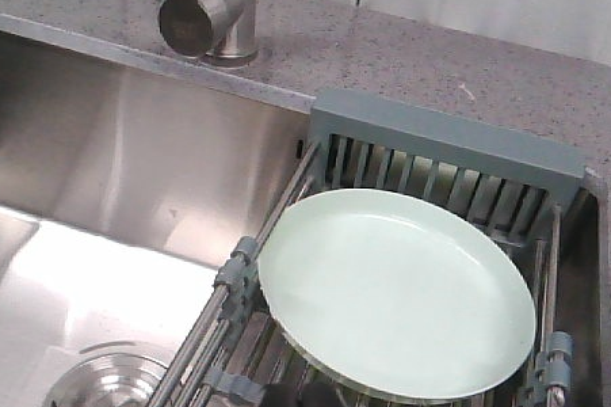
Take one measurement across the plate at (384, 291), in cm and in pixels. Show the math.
True size ~ 16.6 cm
Edges: (271, 235), (522, 360)
Size in pixels = sqrt((522 - 271)**2 + (360 - 235)**2) = 280 px
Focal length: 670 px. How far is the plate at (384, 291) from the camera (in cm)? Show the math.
Depth = focal length * true size / size in pixels = 670 * 16.6 / 280 = 39.7 cm
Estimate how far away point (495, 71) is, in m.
0.538
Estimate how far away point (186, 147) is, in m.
0.535
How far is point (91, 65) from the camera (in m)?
0.516
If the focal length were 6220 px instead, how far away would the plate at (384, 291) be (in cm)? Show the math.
Depth = focal length * true size / size in pixels = 6220 * 16.6 / 280 = 368.8 cm
